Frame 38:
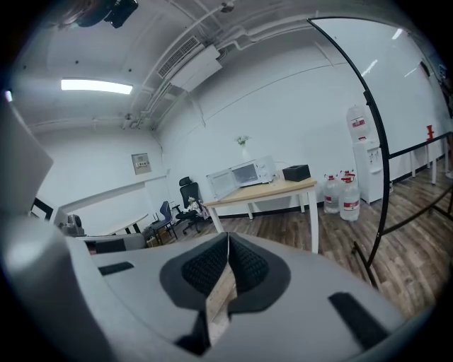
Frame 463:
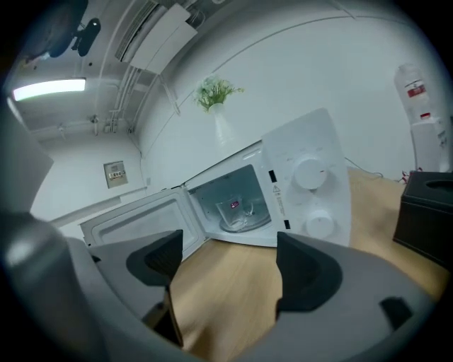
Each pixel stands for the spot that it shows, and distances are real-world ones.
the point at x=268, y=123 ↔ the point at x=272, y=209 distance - 0.86 metres
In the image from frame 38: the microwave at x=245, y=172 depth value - 1.19 metres
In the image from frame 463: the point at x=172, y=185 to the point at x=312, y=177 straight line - 1.91 metres
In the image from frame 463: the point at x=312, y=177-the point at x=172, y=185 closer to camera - the point at x=312, y=177
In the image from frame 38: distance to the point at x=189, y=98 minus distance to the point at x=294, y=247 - 1.16 metres
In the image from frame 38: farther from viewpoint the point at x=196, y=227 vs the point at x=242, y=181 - the point at x=196, y=227
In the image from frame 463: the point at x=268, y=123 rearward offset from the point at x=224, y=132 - 0.48 metres
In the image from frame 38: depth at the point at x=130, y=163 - 2.17 metres
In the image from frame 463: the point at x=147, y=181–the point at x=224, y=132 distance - 2.70 metres
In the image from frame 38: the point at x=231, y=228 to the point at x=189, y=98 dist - 3.03 metres
